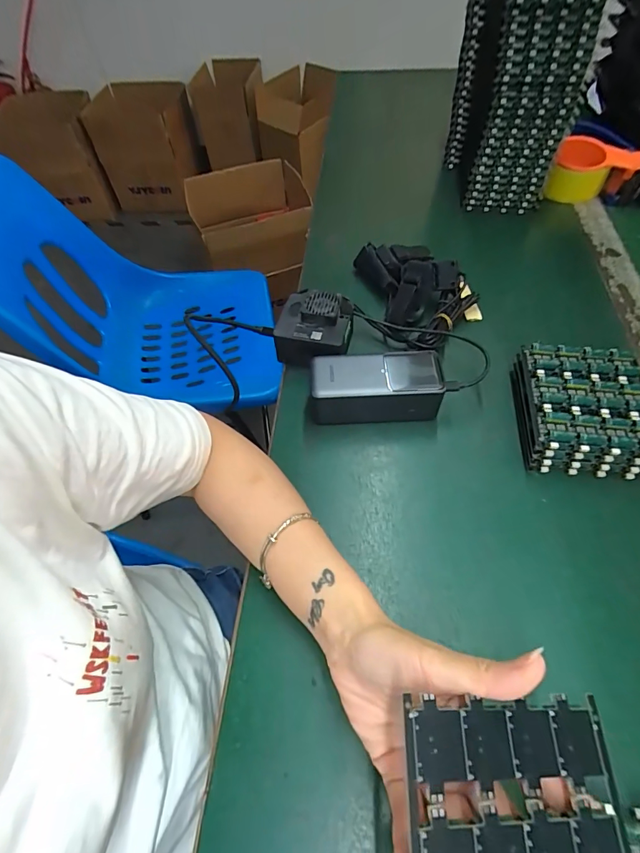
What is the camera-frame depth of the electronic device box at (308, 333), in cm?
45.8
